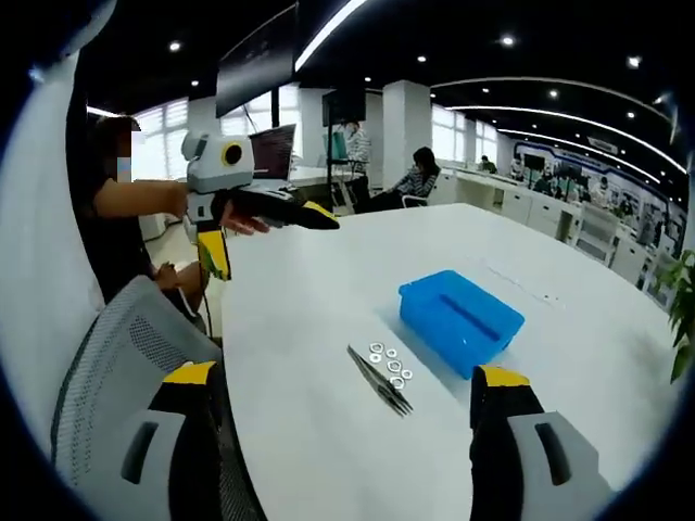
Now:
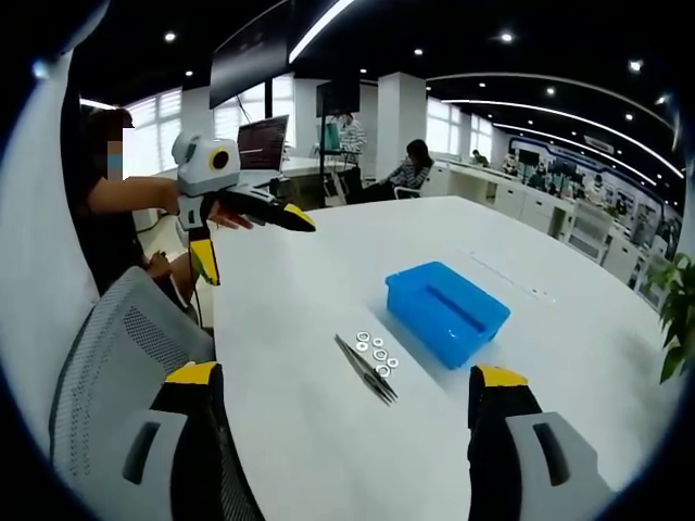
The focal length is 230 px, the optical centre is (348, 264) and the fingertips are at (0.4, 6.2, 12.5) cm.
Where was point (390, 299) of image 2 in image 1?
[403, 308]
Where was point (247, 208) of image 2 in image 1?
[262, 209]
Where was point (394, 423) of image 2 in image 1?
[406, 434]
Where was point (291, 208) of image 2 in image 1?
[311, 205]
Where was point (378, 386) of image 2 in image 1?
[392, 398]
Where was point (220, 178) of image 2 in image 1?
[233, 175]
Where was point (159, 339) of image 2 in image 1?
[165, 349]
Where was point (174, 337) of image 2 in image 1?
[180, 346]
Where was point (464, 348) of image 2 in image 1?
[478, 358]
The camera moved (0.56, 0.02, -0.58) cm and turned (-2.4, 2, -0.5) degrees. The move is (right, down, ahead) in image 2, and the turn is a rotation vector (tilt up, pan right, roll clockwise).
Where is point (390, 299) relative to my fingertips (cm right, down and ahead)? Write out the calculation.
In image 1: (403, 308)
Lens distortion: small
Without the rotation = (403, 308) rotated by (2.4, -2, 0.5) degrees = (394, 298)
Disparity in x = 394 - 390 = 4 px, too small to triangulate
Estimated depth ≈ 34.3 cm
Right of the camera = (x - centre x) × depth / focal length = (390 - 348) × 34.3 / 230 = 6.3 cm
Down from the camera = (y - centre y) × depth / focal length = (299 - 264) × 34.3 / 230 = 5.2 cm
From the fingertips = (right, down, depth) - fingertips = (6.3, 5.2, 34.3) - (0.4, 6.2, 12.5) = (5.9, -1.0, 21.8) cm
Between the fingers? no
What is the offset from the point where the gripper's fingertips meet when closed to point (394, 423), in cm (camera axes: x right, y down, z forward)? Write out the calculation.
In image 1: (406, 434)
Lens distortion: too large to triangulate
Estimated depth ≈ 19.4 cm
Right of the camera ≈ 4.8 cm
Down from the camera ≈ 16.6 cm
From the fingertips = (right, down, depth) - fingertips = (4.8, 16.6, 19.4) - (0.4, 6.2, 12.5) = (4.4, 10.4, 6.9) cm
Between the fingers? no
